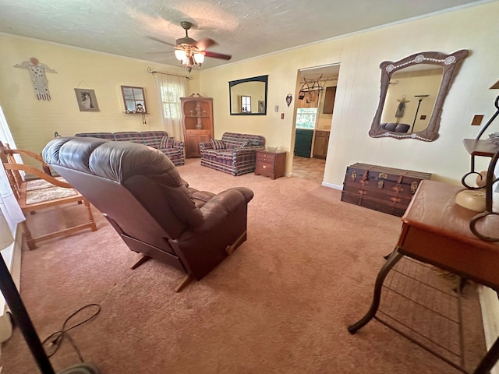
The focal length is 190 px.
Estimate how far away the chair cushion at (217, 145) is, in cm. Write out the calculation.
Opposite edges: (210, 144), (225, 145)
Actual size ≈ 37.9 cm
Size in the image = sqrt((225 - 210)^2 + (145 - 144)^2) = 15 px
Depth = focal length * actual size / size in the image = 190 * 37.9 / 15 = 480.1 cm
